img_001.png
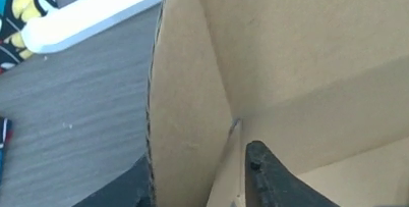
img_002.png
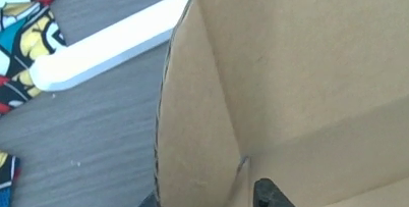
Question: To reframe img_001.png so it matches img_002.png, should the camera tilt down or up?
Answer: up

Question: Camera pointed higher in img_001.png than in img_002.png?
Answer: no

